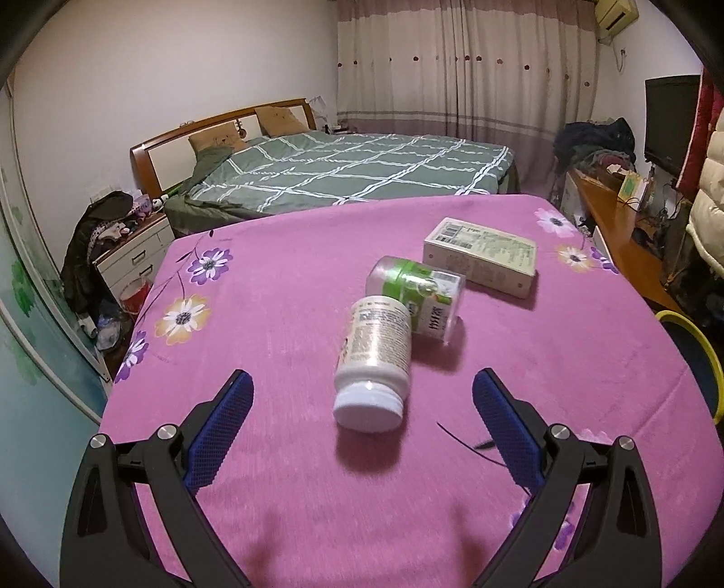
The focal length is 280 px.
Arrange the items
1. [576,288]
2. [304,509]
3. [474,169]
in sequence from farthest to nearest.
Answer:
[474,169], [576,288], [304,509]

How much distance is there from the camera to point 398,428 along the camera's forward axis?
16.6 cm

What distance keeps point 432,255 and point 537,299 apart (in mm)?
123

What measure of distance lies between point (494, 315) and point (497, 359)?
5.0 cm

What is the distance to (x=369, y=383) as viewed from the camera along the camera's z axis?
5.91 inches

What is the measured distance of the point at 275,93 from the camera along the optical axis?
2.17 meters

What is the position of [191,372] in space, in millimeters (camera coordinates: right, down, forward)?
(-148, 66, 209)

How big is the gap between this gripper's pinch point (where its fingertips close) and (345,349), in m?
0.04

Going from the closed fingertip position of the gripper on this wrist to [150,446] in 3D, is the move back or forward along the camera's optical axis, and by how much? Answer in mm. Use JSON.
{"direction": "back", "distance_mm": 77}

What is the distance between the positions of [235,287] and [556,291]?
357 millimetres

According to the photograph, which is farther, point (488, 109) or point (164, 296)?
point (488, 109)

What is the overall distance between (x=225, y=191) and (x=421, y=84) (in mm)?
2499

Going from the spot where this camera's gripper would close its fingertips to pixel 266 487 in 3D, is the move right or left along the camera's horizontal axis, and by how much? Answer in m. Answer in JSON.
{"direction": "left", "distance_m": 0.058}

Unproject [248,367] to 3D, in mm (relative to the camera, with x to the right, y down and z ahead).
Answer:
(-91, 57, 212)

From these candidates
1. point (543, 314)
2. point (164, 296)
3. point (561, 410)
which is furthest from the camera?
point (164, 296)

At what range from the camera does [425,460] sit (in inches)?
5.78

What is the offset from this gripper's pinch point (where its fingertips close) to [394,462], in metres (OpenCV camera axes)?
(0.022, 0.066, 0.018)

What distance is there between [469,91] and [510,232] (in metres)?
2.89

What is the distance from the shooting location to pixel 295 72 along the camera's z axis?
2.21m

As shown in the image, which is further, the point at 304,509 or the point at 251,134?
the point at 251,134

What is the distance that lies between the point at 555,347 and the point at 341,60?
3786mm

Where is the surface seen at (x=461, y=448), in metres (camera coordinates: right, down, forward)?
(0.065, 0.095, 0.149)

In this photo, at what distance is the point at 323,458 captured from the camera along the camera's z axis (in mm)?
153

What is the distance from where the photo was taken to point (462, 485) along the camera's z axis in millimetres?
130

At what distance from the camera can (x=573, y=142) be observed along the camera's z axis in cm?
144.4

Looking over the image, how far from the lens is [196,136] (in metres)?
1.64

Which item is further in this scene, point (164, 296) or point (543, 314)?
point (164, 296)
